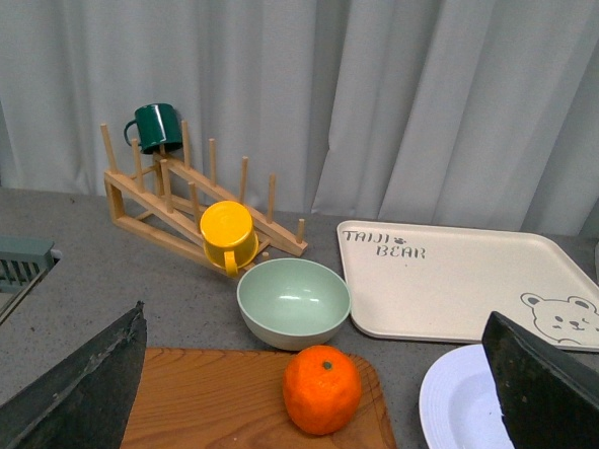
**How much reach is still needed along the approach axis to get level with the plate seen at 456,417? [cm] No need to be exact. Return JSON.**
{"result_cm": 18}

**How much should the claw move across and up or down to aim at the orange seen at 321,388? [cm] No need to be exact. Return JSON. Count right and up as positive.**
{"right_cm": 3, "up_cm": -21}

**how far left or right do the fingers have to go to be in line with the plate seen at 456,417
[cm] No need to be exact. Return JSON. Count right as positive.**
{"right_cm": 17}

